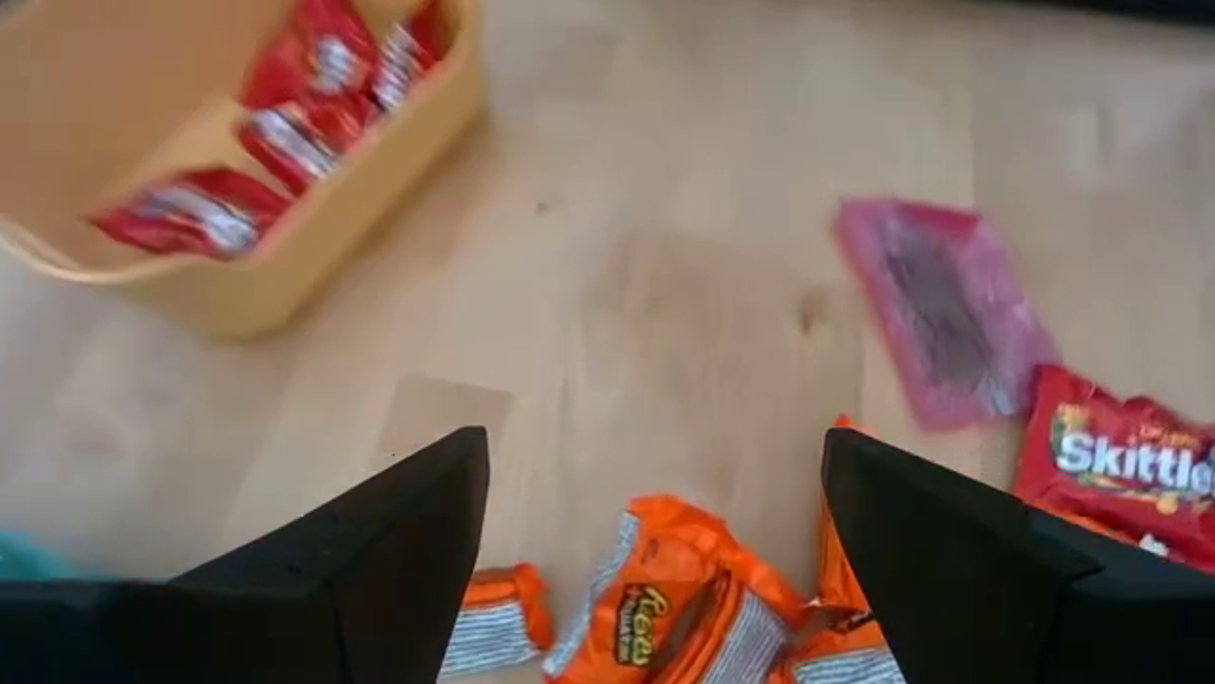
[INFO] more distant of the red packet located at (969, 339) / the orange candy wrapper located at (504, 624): red packet
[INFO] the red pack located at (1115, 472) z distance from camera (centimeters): 22.5
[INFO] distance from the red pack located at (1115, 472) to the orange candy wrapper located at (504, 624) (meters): 0.228
